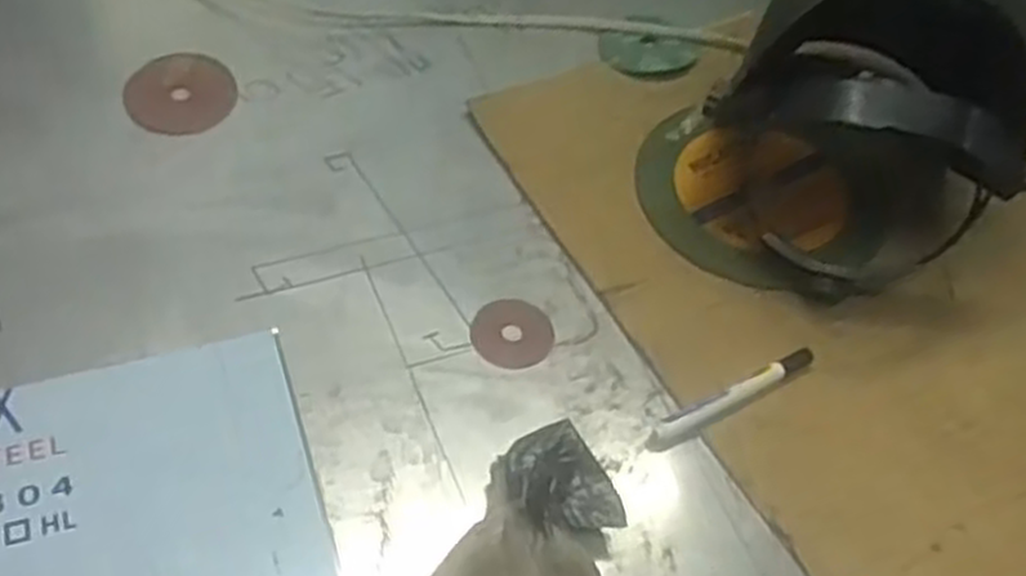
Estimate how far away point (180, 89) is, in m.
0.872
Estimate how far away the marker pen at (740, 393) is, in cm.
73.1
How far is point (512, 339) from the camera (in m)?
0.762
